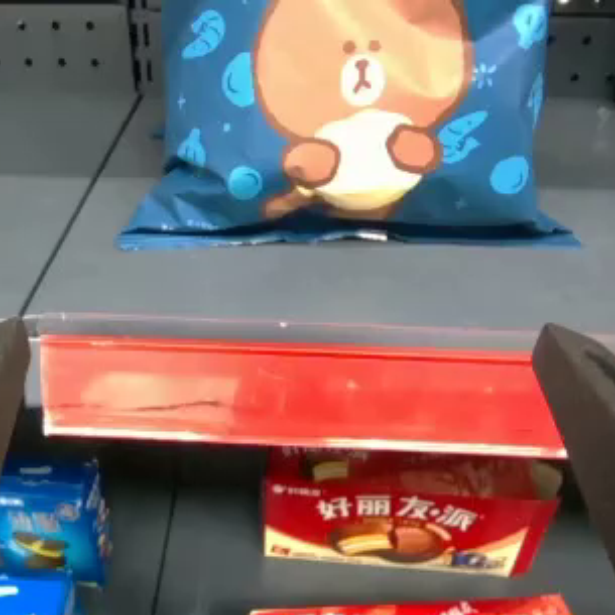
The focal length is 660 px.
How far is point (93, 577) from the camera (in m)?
0.648
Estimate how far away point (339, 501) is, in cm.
64.4
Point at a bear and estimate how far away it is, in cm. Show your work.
Position in the image: (365, 61)
Endpoints: (263, 109), (454, 109)
Size in pixels = 454 - 263 = 191 px
Physical size ~ 8.5 cm
Depth = focal length * physical size / size in pixels = 660 * 8.5 / 191 = 29.4 cm
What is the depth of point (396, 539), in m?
0.668
